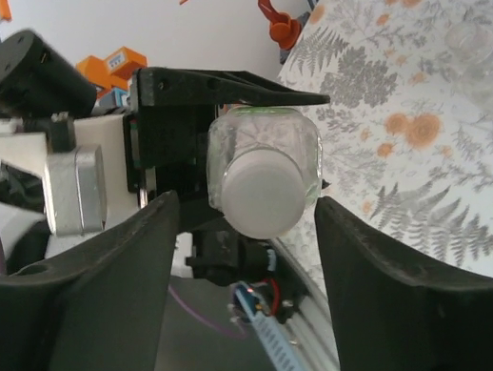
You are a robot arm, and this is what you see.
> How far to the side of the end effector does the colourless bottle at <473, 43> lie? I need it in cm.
Centering the tool tip on the colourless bottle at <473, 43> calls for a sideways translation of 18 cm right.
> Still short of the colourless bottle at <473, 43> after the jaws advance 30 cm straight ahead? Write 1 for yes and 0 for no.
0
